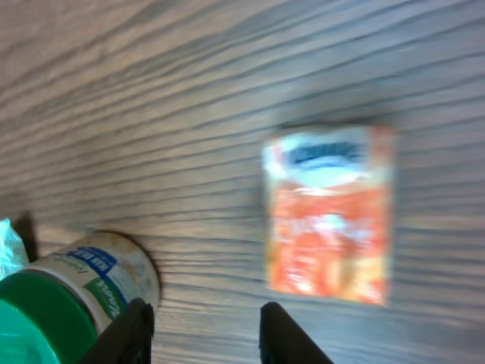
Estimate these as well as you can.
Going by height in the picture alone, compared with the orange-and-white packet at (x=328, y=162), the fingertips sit lower.
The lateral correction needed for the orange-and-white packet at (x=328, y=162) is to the right.
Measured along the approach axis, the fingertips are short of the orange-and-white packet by 2 inches.
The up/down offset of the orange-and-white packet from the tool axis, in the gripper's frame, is 1 inch up.
